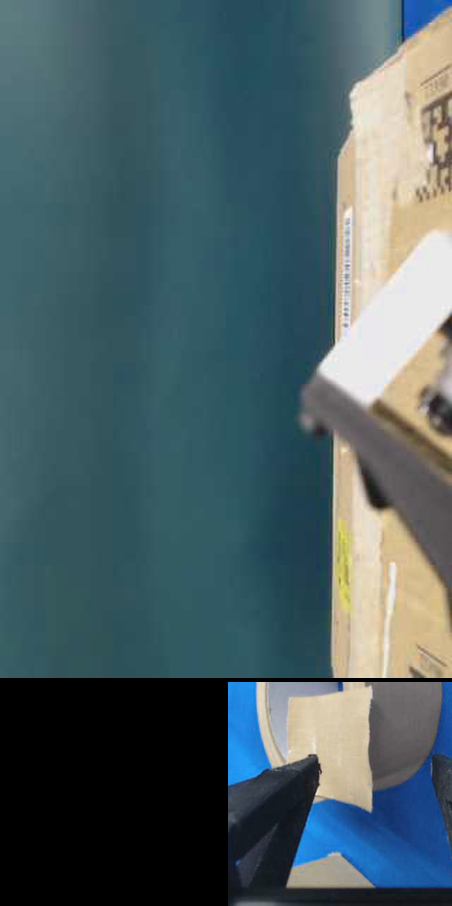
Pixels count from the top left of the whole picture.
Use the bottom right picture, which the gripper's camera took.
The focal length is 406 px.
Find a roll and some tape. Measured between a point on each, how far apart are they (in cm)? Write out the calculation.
Roll: at (389, 683), depth ≈ 16.9 cm
Tape: at (334, 748), depth ≈ 17.7 cm
Gap across the image ≈ 3.6 cm
Depth gap = 17.7 - 16.9 = 0.8 cm
Straight-line distance = sqrt(gap across the image^2 + depth gap^2) = sqrt(3.6^2 + 0.8^2) = 3.7 cm
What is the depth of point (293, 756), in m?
0.208
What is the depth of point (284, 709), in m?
0.234
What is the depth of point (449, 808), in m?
0.131
